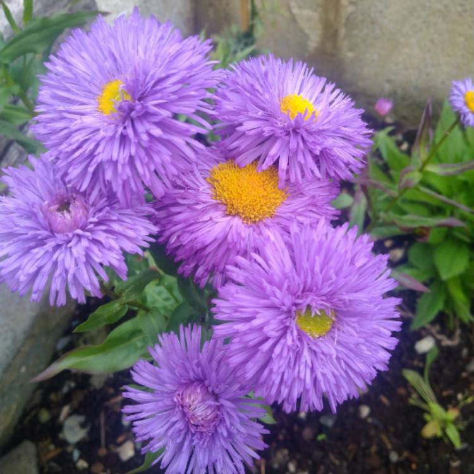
distance from camera to point x=138, y=80 (centimeters)? Answer: 17.6 cm
which of the green leaf at x=103, y=353 and the purple aster flower at x=125, y=105 does the camera see from farther away Answer: the green leaf
Estimate how far from the lens the yellow disc floret at x=246, y=190 is. Report lengths in centimeters. Answer: 19.4 cm
